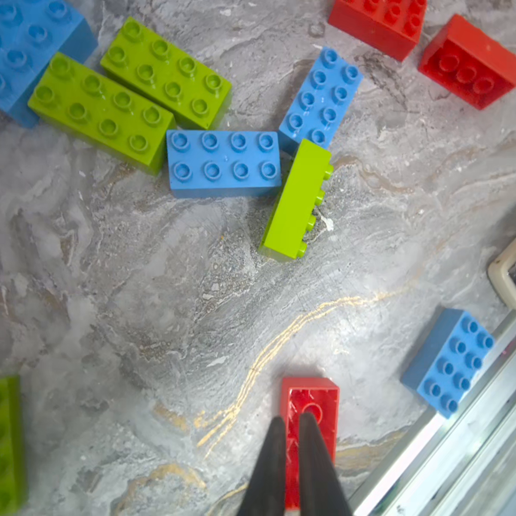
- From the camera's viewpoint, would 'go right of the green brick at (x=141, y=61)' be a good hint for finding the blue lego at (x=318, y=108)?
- Yes.
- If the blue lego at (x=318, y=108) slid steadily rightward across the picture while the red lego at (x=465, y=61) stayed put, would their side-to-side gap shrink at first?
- Yes.
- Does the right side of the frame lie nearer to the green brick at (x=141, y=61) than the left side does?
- No.
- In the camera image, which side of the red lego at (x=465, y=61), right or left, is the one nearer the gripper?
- Left.
